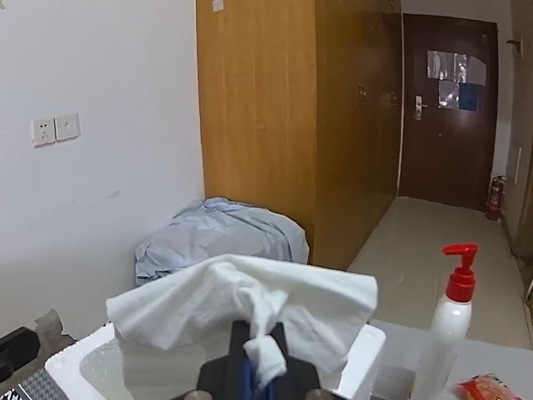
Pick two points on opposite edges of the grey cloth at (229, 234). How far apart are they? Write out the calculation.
Physical size: about 68.1 cm
Edges: (138, 246), (299, 225)
Size in pixels = sqrt((299 - 138)^2 + (246 - 225)^2) = 162 px
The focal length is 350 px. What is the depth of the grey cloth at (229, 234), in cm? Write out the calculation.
Depth = focal length * physical size / size in pixels = 350 * 68.1 / 162 = 147.1 cm
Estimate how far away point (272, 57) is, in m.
1.281
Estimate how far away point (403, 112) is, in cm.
327.2
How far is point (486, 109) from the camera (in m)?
2.774
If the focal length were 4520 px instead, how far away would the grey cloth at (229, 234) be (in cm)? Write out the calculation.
Depth = focal length * physical size / size in pixels = 4520 * 68.1 / 162 = 1900.1 cm
